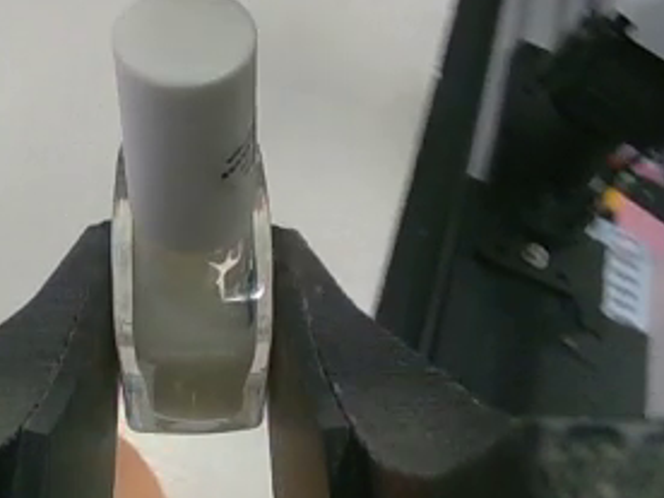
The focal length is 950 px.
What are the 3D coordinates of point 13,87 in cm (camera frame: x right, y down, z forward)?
(-19.1, -9.6, 54.4)

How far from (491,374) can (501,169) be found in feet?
0.47

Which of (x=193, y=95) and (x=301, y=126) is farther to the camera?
(x=301, y=126)

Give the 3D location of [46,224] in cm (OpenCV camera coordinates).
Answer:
(-15.8, -1.3, 51.0)

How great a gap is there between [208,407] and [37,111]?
452mm

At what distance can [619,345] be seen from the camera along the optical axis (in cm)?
59.9

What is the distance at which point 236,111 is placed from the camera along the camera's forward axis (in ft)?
0.34

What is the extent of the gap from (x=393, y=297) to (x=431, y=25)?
23.0 cm

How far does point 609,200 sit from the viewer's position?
660 millimetres

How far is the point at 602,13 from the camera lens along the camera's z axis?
20.77 inches

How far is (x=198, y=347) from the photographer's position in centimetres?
12.1

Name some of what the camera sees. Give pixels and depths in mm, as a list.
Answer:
- small bottle (191, 150): 104 mm

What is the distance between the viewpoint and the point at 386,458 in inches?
2.72

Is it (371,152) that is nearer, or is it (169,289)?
(169,289)

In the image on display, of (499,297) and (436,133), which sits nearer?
(499,297)

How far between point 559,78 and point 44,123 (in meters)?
0.30

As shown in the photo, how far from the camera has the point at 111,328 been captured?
11.6 centimetres

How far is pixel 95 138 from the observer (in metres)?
0.55
